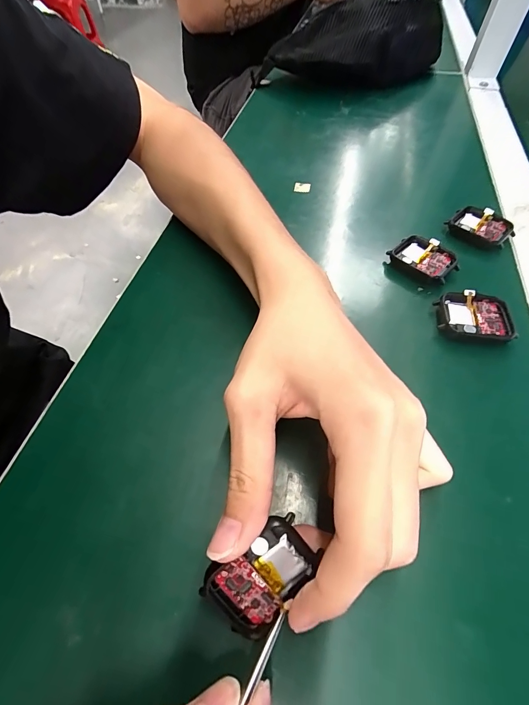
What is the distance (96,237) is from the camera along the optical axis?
1394 mm

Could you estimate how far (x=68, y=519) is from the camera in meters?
0.17

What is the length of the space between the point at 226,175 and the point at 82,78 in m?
0.12

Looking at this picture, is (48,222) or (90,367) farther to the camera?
(48,222)

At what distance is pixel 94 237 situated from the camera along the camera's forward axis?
1394 millimetres

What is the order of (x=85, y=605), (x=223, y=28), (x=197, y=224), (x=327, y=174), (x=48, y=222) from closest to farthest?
(x=85, y=605), (x=197, y=224), (x=327, y=174), (x=223, y=28), (x=48, y=222)

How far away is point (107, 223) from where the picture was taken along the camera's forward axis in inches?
57.94

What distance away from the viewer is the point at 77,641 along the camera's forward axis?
0.15 metres

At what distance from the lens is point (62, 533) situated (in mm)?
172

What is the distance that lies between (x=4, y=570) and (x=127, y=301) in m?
0.17

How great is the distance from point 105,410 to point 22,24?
24.8 cm

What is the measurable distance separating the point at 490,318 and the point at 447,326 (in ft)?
0.10

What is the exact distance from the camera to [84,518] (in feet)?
0.58

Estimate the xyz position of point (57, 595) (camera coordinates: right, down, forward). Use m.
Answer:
(-0.096, 0.111, 0.160)

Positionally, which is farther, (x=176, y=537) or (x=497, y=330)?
(x=497, y=330)

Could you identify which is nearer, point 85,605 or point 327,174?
point 85,605

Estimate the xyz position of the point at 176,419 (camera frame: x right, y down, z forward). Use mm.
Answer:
(-53, 39, 202)

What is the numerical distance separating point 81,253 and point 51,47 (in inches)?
51.42

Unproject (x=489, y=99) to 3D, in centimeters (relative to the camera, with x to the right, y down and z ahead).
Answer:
(31.4, -35.6, 45.8)

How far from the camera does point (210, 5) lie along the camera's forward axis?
69.8cm

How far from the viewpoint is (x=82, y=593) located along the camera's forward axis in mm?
160

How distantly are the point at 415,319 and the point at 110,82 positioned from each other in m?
0.30

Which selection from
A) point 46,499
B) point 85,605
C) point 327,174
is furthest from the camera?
point 327,174
